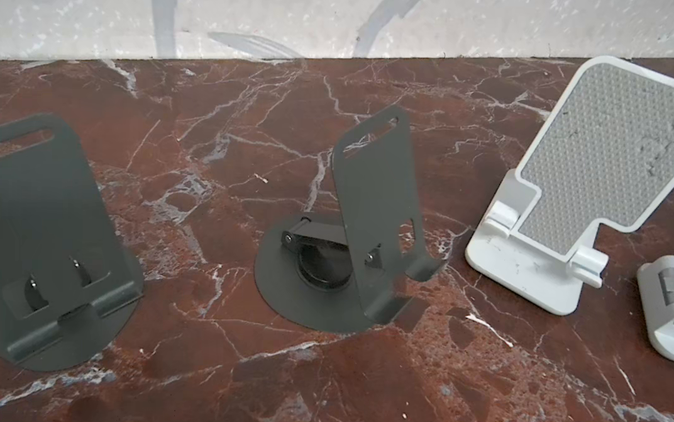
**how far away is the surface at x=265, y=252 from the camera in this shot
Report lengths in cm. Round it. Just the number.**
25

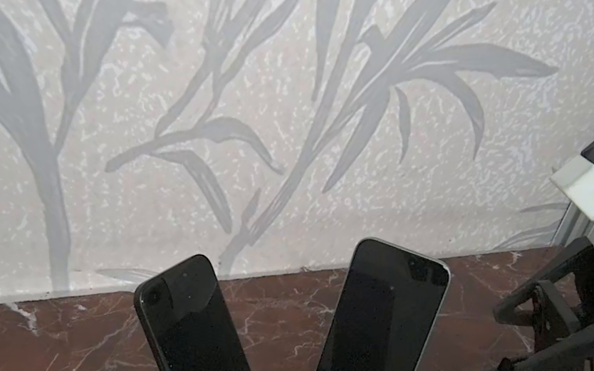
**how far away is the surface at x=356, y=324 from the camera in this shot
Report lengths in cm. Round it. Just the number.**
37

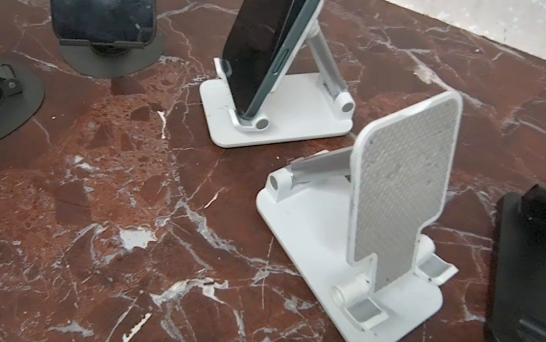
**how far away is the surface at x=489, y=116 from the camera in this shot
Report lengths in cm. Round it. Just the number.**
37

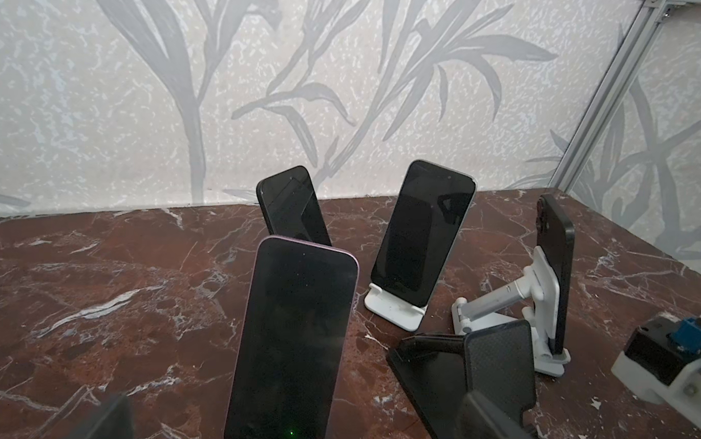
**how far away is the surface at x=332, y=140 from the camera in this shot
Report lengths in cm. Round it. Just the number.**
61

